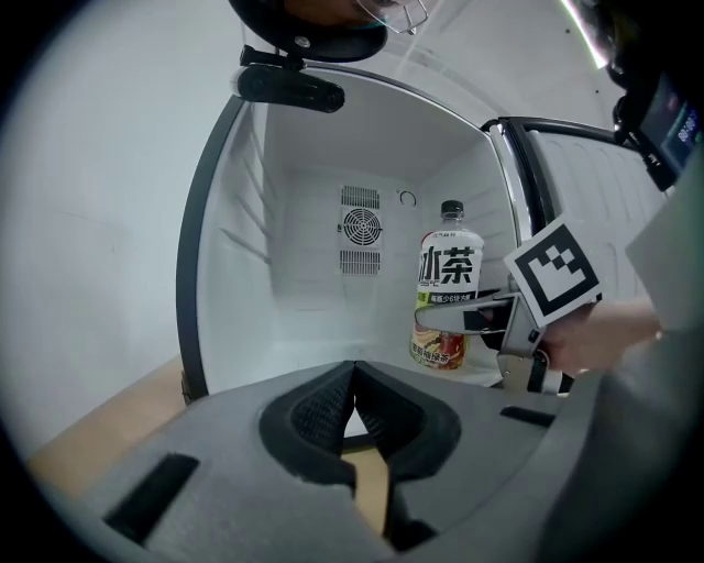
- Depth-wise, which is further back, the drink seen at (449, 279) or the fan vent seen at (360, 229)?
- The fan vent.
- quick check: the spot at pixel (235, 368) or the open white fridge seen at (296, 320) closer to cam?
- The spot at pixel (235, 368).
- please estimate depth for the spot at pixel (293, 195)
Answer in cm.
- 31.5 cm.
- How far off is the drink seen at (449, 279) from the fan vent seen at (360, 229) in cm?
- 22.9 cm.
- Give me the direct distance from the open white fridge seen at (296, 320) to the spot at pixel (293, 195). Answer in cm.
- 25.9 cm.
- Does the spot at pixel (446, 338) appear closer to the camera than the spot at pixel (215, 184) in this picture? (Y/N)
- N.
